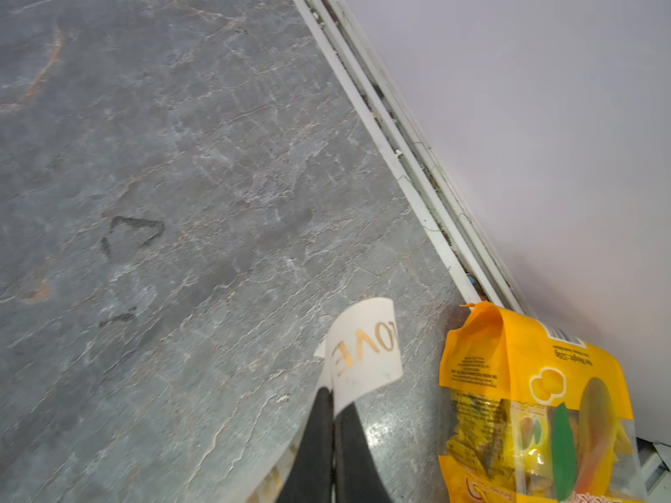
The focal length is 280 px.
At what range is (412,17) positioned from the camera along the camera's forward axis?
26.8 cm

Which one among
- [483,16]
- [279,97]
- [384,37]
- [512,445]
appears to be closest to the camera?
[512,445]

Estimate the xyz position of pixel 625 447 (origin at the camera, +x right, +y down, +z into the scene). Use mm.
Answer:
(218, 138, 219)

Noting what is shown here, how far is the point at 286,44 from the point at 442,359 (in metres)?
0.328

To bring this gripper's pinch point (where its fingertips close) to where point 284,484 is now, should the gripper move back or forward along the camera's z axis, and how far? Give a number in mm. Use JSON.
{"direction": "back", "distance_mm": 36}

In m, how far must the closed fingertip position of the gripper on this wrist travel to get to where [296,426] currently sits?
0.163

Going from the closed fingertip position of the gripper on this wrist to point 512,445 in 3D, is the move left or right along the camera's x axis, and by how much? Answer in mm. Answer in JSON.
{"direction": "right", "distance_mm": 119}

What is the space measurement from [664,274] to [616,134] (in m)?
0.106

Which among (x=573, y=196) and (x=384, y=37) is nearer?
(x=573, y=196)

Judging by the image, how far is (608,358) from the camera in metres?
0.243

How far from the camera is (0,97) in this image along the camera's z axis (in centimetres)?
23.1

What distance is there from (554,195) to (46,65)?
0.457 m

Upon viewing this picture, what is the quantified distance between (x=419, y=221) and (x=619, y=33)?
17.0cm

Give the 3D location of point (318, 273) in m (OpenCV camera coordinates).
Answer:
(-0.015, 0.018, 0.255)

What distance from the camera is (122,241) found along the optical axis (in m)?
0.231

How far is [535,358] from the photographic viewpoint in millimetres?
212

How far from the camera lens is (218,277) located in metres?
0.239

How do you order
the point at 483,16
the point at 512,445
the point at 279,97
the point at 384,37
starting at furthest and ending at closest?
the point at 384,37 → the point at 279,97 → the point at 483,16 → the point at 512,445

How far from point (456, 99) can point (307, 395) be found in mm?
289

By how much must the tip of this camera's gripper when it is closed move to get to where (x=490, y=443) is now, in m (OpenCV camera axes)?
(0.110, 0.078, 0.107)

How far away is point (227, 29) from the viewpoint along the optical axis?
276mm

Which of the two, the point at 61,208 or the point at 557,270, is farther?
the point at 557,270

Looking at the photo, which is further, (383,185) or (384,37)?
(384,37)

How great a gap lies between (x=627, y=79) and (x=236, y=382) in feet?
1.089

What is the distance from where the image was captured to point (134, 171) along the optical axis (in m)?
0.241

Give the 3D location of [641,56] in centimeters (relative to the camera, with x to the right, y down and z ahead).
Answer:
(17.9, -10.7, 16.3)

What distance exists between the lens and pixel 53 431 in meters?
0.204
